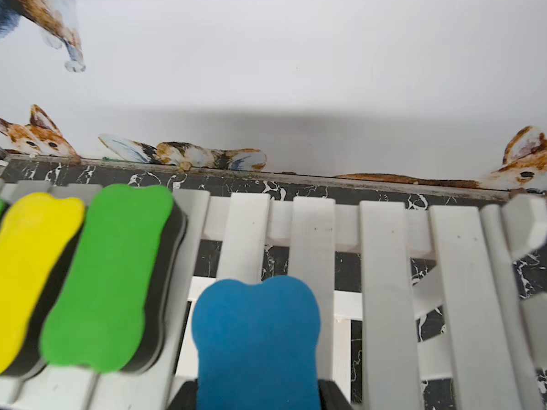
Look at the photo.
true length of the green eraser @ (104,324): 7.0 cm
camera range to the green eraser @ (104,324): 11.2 cm
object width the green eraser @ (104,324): 4.0 cm
